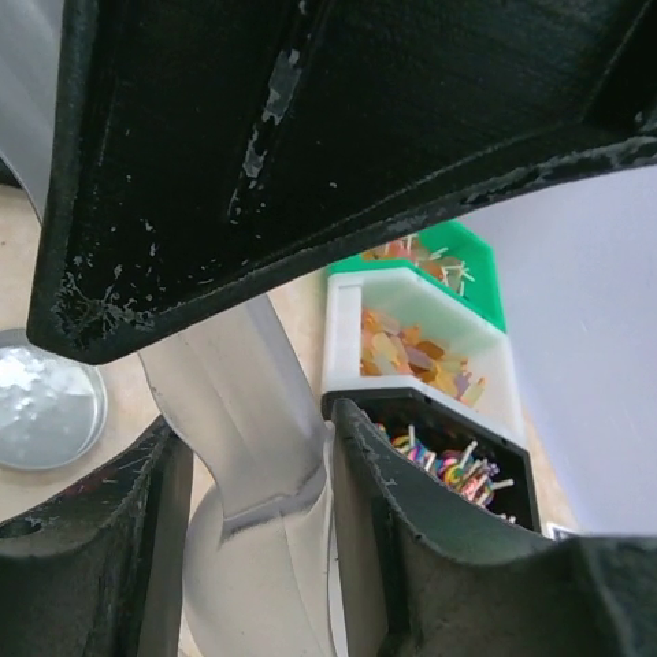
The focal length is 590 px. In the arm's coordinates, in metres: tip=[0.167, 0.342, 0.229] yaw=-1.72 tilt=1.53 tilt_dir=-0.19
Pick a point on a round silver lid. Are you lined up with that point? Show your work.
Round silver lid: at (29, 400)
Going straight down, the gripper lands at: (2, 587)
Gap right in the picture ~ -0.013 m (as if seen from straight overhead; perspective puts the point's pixel right of the landing spot)
Gap up in the picture ~ 0.098 m
Picture right, in the arm's axes = (cos(yaw), sin(yaw)) = (cos(-1.72), sin(-1.72)) = (-0.149, -0.989)
Picture up, in the arm's axes = (-sin(yaw), cos(yaw)) = (0.989, -0.149)
Move = gap right * picture right + gap up * picture up = -0.013 * (-0.149, -0.989) + 0.098 * (0.989, -0.149) = (0.099, -0.002) m
Goal = tip + move = (0.167, 0.342) + (0.099, -0.002) = (0.266, 0.340) m
Distance to move = sqrt(0.099**2 + (-0.002)**2) = 0.099 m
Lined up (within 0.02 m)? 0.099 >= 0.02, so no
